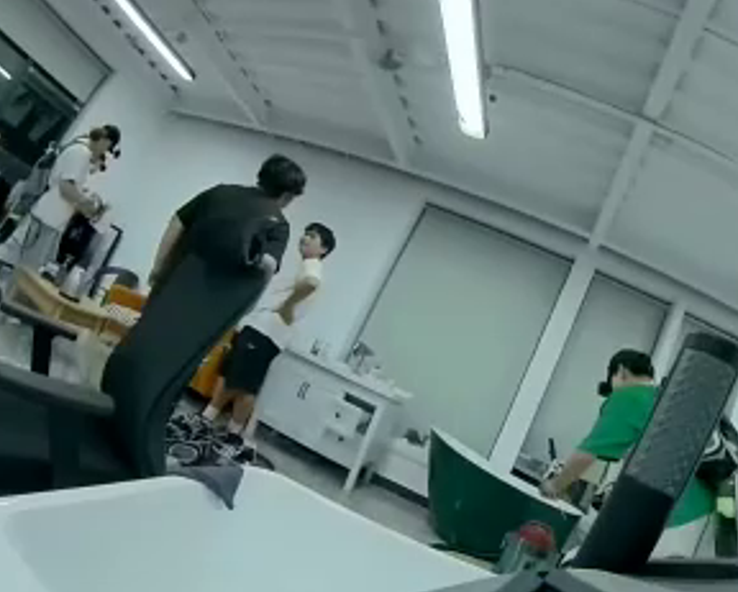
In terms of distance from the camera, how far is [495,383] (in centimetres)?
312.1

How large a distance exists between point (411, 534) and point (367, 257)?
8.137ft

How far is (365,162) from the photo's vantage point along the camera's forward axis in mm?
4234

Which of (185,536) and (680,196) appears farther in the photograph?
(680,196)

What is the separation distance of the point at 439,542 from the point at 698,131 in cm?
308.7

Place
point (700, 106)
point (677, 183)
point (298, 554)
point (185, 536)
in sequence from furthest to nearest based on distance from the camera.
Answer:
point (677, 183), point (700, 106), point (298, 554), point (185, 536)

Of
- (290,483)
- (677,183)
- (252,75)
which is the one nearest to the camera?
(290,483)

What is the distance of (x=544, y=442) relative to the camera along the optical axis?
2.868 metres

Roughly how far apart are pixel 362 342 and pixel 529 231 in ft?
6.039

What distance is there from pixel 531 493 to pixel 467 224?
2543 millimetres

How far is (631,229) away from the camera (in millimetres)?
2825

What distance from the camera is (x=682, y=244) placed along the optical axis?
2.517 metres

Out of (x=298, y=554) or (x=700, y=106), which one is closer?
(x=298, y=554)

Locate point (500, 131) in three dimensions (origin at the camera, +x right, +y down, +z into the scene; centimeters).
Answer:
(93.1, -131.6, 290.5)

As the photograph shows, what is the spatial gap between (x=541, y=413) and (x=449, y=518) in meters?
1.303

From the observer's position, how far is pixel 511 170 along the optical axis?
324.3 centimetres

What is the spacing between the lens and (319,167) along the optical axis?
4381 mm

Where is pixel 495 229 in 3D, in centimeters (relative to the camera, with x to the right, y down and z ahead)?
(114.3, -66.0, 357.7)

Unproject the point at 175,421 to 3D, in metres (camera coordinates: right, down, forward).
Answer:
(-1.132, 0.649, 2.227)

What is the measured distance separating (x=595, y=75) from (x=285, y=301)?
7.661ft

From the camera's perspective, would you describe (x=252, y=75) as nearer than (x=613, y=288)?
No

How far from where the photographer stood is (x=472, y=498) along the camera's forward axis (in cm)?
216.5

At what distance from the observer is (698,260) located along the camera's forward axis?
2.515 meters
